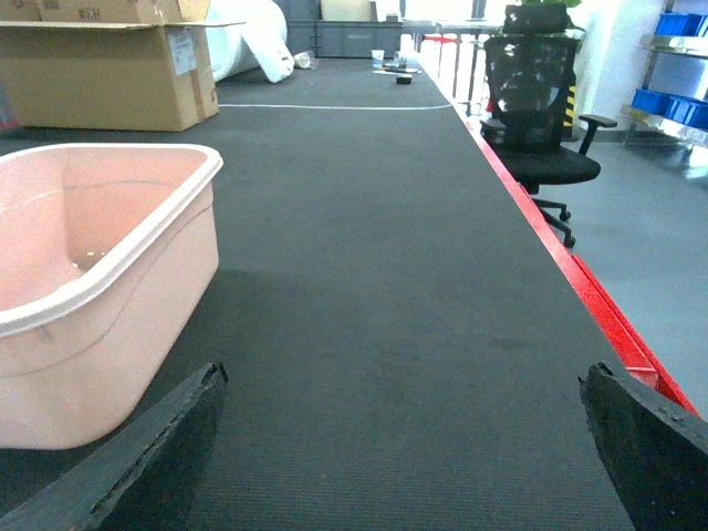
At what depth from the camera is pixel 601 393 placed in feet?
0.296

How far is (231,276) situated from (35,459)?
272mm

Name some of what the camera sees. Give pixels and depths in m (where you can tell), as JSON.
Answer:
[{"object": "office chair", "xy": [535, 133]}, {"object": "box", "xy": [89, 300], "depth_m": 0.259}, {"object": "brown cardboard carton", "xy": [111, 65]}]

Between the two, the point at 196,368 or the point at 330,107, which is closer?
the point at 196,368

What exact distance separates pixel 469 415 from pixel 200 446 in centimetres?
30.9

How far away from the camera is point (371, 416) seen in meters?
0.362

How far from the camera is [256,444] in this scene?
339 millimetres

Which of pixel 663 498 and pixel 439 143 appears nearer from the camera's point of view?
pixel 663 498

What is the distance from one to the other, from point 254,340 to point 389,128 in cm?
90.6

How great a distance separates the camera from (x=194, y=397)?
88mm

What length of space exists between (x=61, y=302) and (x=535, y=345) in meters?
0.396

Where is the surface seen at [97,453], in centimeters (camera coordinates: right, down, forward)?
(-4.5, 3.0, 7.5)

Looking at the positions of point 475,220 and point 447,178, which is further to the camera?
point 447,178

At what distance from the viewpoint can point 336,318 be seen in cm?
47.4

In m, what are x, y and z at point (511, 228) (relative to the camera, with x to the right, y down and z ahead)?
(0.231, -0.071, 0.677)

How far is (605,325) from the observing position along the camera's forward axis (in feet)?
1.535

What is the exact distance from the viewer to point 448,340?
1.458ft

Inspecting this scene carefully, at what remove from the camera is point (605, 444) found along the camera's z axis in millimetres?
90
